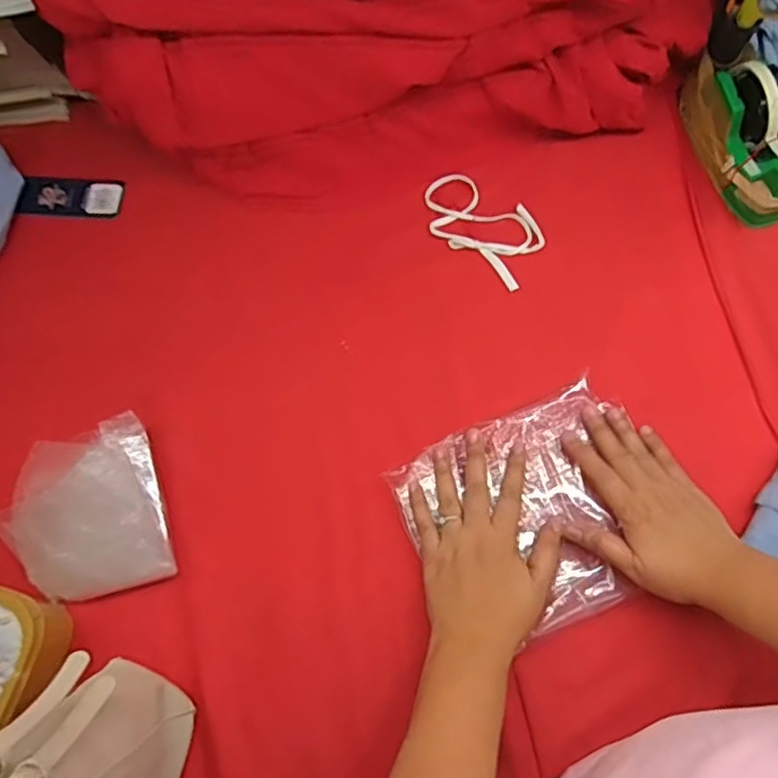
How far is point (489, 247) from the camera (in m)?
0.656
